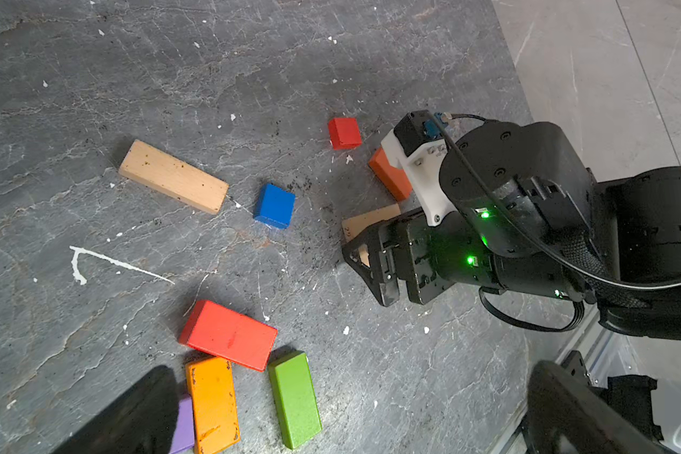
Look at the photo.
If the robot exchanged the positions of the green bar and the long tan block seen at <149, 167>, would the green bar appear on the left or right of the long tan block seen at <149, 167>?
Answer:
left
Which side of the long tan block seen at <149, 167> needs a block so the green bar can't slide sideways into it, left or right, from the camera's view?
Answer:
right
